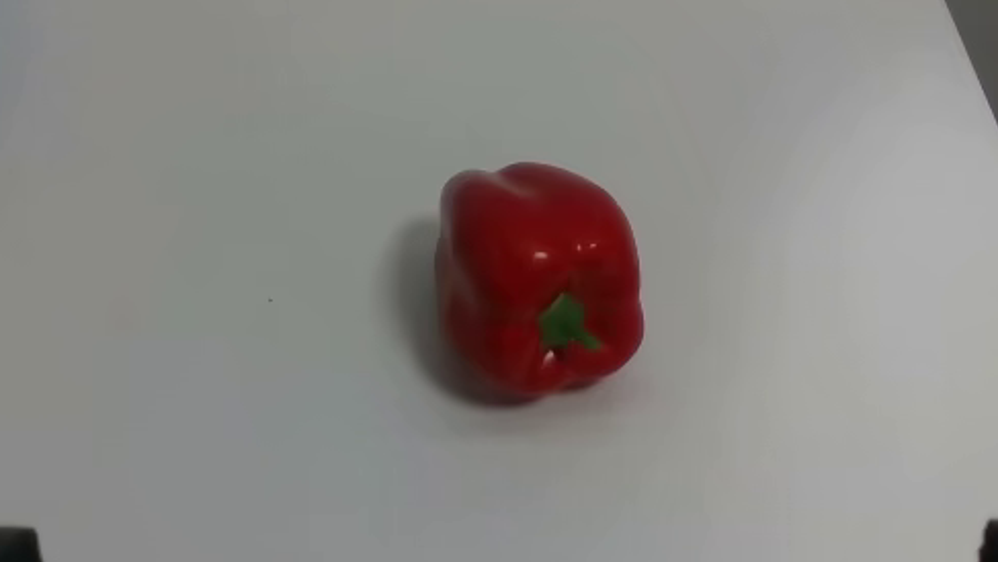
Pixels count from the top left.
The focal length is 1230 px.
In camera coordinates, the bell pepper seen at 537,282 has a depth of 0.412 m.
The real-world width of the bell pepper seen at 537,282 is close to 0.071 m.
